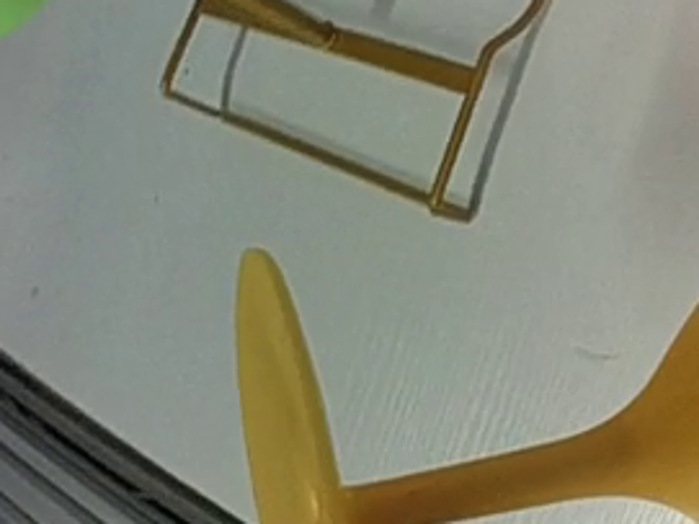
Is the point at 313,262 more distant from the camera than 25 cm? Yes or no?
Yes
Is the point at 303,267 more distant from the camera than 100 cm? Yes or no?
No
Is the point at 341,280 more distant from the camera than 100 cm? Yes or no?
No
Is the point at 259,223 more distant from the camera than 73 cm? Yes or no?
No
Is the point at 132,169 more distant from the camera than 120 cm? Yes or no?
No
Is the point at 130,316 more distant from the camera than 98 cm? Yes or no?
No
